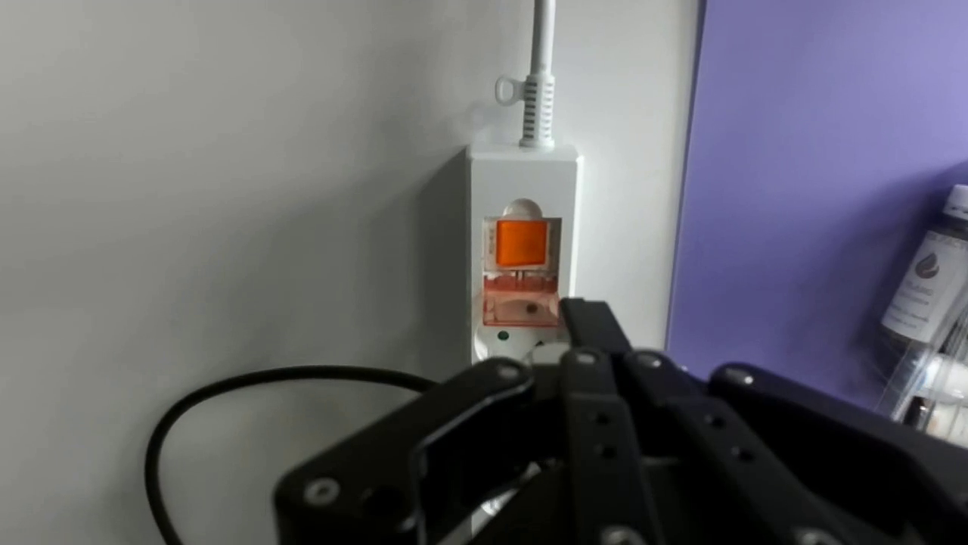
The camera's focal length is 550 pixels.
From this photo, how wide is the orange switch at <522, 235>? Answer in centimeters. 2.2cm
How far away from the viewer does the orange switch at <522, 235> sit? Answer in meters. 0.240m
